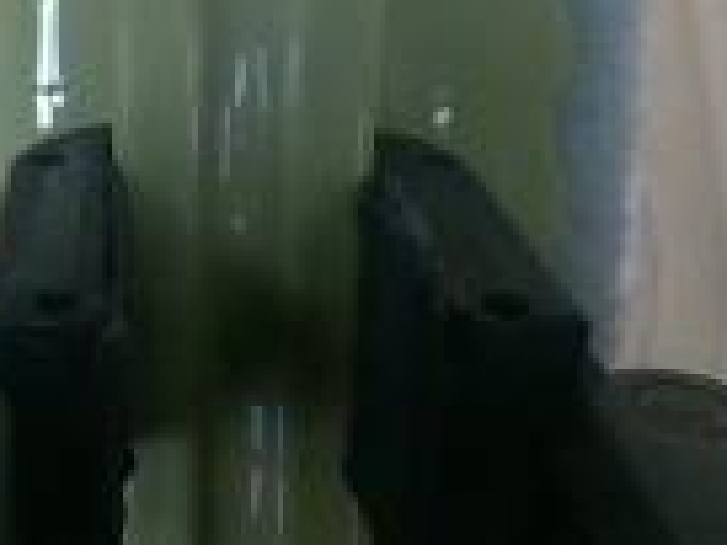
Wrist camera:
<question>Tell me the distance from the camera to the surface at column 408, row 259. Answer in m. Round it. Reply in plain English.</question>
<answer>That's 0.09 m.</answer>
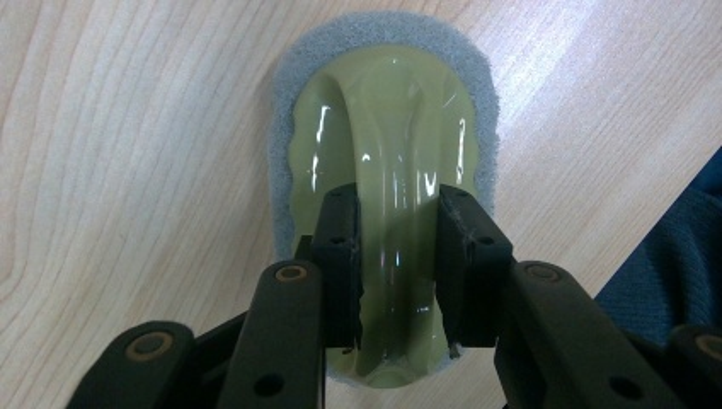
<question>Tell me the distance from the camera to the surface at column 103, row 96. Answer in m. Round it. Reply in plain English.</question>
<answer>That's 0.14 m.</answer>
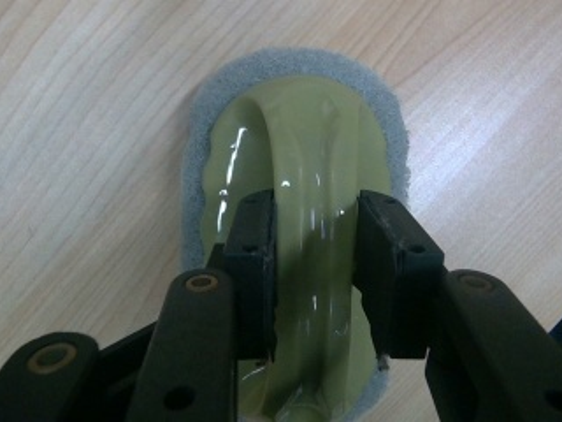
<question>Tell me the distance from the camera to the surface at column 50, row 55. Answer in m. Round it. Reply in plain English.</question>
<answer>That's 0.14 m.</answer>
